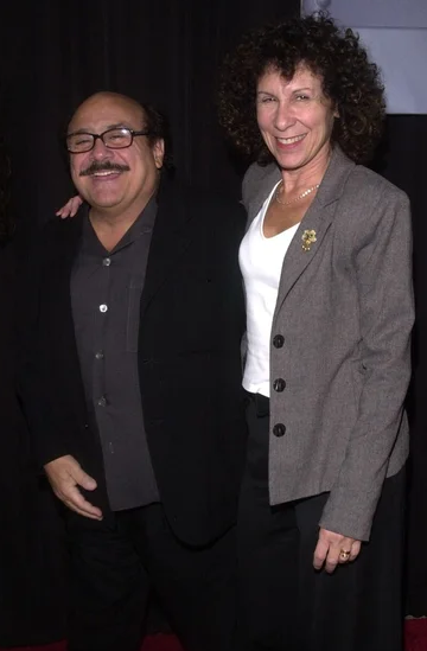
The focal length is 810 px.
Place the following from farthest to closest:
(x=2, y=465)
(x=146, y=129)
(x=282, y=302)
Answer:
(x=2, y=465) → (x=146, y=129) → (x=282, y=302)

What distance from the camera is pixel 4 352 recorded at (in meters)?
2.42

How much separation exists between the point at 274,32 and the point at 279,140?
9.5 inches

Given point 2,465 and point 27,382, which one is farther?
point 2,465

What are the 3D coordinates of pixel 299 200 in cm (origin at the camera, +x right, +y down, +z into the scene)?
(19, -28, 180)

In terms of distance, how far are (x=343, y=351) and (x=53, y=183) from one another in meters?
1.08

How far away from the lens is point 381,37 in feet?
7.50

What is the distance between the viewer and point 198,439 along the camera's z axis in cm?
198

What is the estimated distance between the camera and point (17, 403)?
96.6 inches

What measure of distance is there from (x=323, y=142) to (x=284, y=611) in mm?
1146

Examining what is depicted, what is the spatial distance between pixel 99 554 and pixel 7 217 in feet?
3.08

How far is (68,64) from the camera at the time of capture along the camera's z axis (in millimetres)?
2280

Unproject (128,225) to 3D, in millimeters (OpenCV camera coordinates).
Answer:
(-209, -246, 2004)

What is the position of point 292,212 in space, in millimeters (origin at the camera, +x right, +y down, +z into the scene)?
(173, -248, 1789)

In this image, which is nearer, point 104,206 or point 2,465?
point 104,206

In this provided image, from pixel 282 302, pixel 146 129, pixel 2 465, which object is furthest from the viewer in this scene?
pixel 2 465

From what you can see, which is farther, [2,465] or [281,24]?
[2,465]

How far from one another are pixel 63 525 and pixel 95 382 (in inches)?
31.0

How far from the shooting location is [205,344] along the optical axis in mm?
1967

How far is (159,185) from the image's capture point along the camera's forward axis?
2048 mm

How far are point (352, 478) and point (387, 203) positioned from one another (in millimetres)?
557

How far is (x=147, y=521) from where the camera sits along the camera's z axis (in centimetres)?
205

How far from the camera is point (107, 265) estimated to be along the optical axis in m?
1.96
